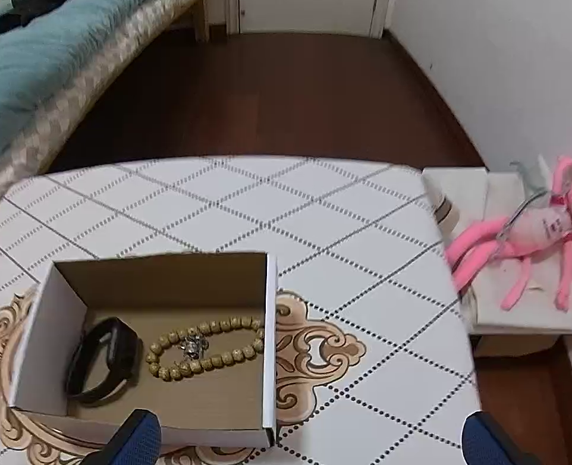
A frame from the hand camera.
the point at (352,317) vs the point at (238,3) nearer camera = the point at (352,317)
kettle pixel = not in the image
the point at (1,264) to the point at (443,55) dist = 156 cm
